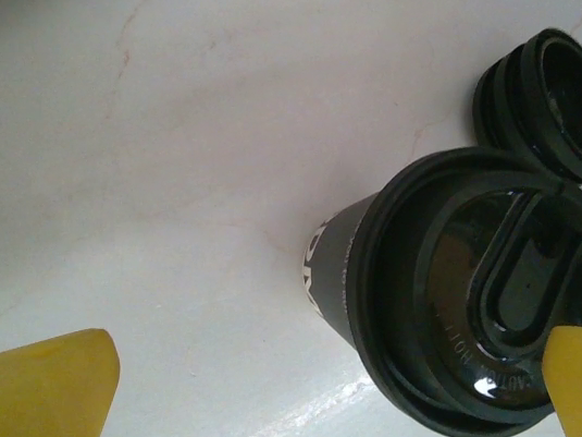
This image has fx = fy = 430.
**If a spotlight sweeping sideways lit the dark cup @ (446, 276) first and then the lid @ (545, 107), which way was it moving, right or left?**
Right.

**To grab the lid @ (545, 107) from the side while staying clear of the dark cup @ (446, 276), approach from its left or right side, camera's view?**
Right.

